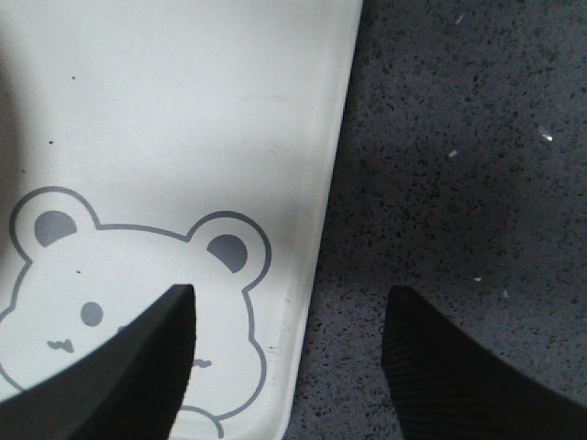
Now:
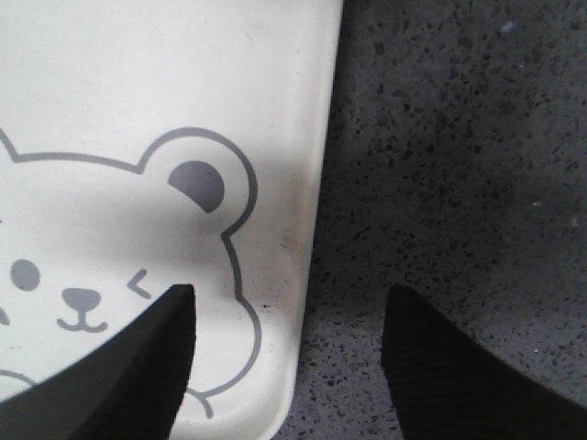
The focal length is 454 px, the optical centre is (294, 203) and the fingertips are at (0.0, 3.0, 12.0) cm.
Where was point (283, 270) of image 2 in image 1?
[286, 320]
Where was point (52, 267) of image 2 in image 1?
[113, 309]
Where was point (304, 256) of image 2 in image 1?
[303, 306]
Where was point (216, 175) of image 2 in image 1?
[242, 245]
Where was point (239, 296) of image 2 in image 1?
[252, 339]
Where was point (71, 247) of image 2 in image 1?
[130, 294]
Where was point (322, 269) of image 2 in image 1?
[316, 321]
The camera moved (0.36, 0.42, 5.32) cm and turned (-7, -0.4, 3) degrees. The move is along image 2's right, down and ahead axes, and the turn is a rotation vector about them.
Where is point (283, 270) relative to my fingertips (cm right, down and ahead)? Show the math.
Match in image 1: (286, 320)
Lens distortion: small
Without the rotation = (286, 320) rotated by (7, 0.4, -3) degrees = (294, 263)
Disparity in x = 294 − 283 = 11 px
Pixels from centre = 294 − 294 = 0 px
Depth = (focal length × move right − pixels from centre × move ahead) / disparity = (454 × 0.36 − 0 × 5.32) / 11 = (163.44 − 0) / 11 = 163.44 / 11 = 14.9 cm
Right of the camera = (x − centre x) × depth / focal length = (283 − 294) × 14.9 / 454 = -0.4 cm
Down from the camera = (y − centre y) × depth / focal length = (270 − 203) × 14.9 / 454 = 2.2 cm
From the fingertips = (right, down, depth) − fingertips = (-0.4, 2.2, 14.9) − (0.0, 3.0, 12.0) = (-0.4, -0.8, 2.9) cm
Would the fingertips close on that exact spot? no
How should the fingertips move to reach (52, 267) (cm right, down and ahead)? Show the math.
Match in image 1: (113, 309)
Lens distortion: small
Without the rotation = (113, 309) rotated by (7, 0.4, -3) degrees = (125, 261)
Disparity in x = 125 − 52 = 73 px
Pixels from centre = 125 − 294 = -169 px
Depth = (focal length × move right − pixels from centre × move ahead) / disparity = (454 × 0.36 − (-169) × 5.32) / 73 = (163.44 − (-899.08)) / 73 = 1062.52 / 73 = 14.6 cm
Right of the camera = (x − centre x) × depth / focal length = (52 − 294) × 14.6 / 454 = -7.8 cm
Down from the camera = (y − centre y) × depth / focal length = (267 − 203) × 14.6 / 454 = 2.1 cm
From the fingertips = (right, down, depth) − fingertips = (-7.8, 2.1, 14.6) − (0.0, 3.0, 12.0) = (-7.8, -0.9, 2.6) cm
Would the fingertips close on that exact spot? no
